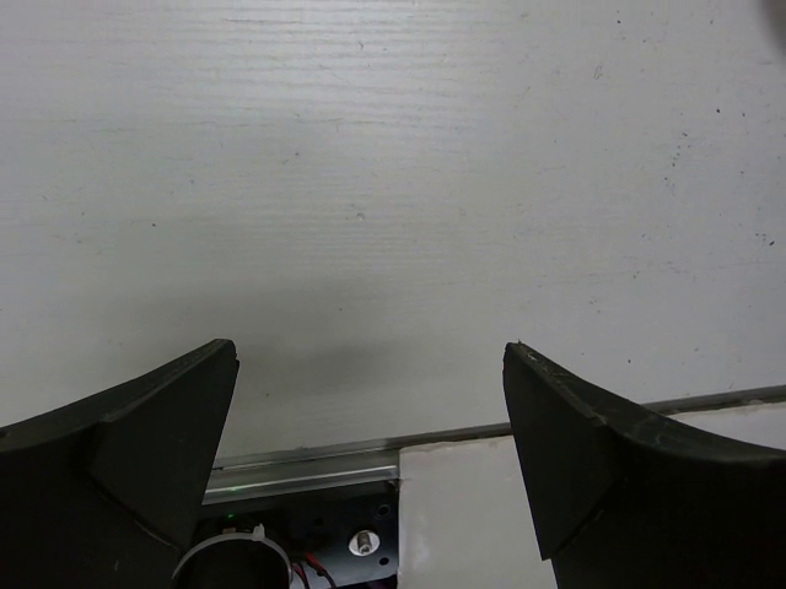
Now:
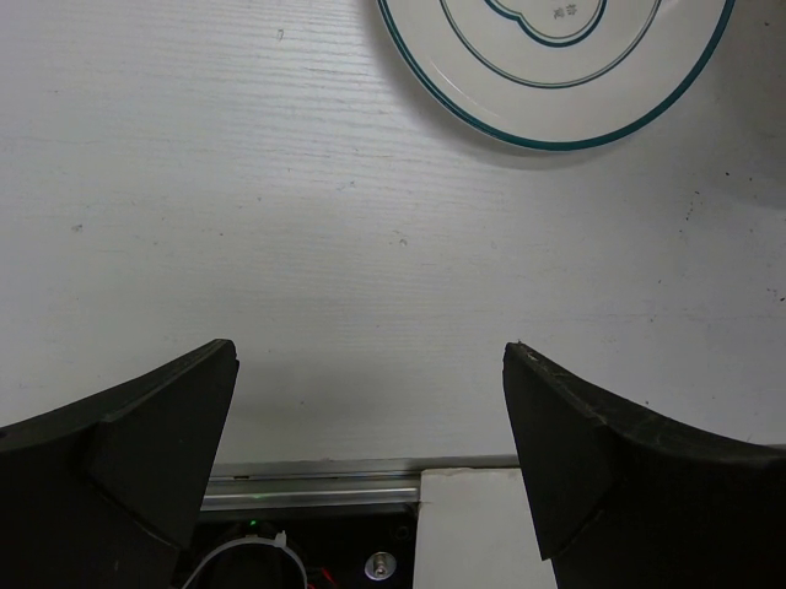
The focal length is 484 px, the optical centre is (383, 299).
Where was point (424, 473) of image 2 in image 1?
[402, 450]
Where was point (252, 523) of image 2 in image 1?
[229, 516]
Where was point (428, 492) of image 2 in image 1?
[407, 470]
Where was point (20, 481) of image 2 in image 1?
on the gripper
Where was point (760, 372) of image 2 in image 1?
[746, 320]
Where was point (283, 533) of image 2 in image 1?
[260, 525]
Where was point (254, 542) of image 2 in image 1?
[232, 539]
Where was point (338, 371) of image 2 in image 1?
[303, 358]
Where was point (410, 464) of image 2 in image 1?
[388, 443]
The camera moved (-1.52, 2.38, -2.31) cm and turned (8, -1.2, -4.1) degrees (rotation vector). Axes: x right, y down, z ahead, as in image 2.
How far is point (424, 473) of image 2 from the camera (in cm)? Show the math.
In image 1: (402, 450)
Lens distortion: small
With the camera's turn undone = (402, 450) rotated by (-8, 1.2, 4.1) degrees = (400, 530)
Disparity in y = 530 − 473 = 57 px
Pixels from centre = 530 − 299 = 231 px
Depth = (focal length × move down − pixels from centre × move ahead) / disparity = (484 × 2.38 − 231 × (-2.31)) / 57 = (1151.92 − (-533.61)) / 57 = 1685.53 / 57 = 29.6 cm
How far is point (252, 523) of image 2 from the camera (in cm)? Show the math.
In image 1: (229, 516)
Lens distortion: small
With the camera's turn undone = (229, 516) rotated by (-8, 1.2, 4.1) degrees = (210, 589)
Disparity in y = 589 − 523 = 66 px
Pixels from centre = 589 − 299 = 290 px
Depth = (focal length × move down − pixels from centre × move ahead) / disparity = (484 × 2.38 − 290 × (-2.31)) / 66 = (1151.92 − (-669.9)) / 66 = 1821.82 / 66 = 27.6 cm
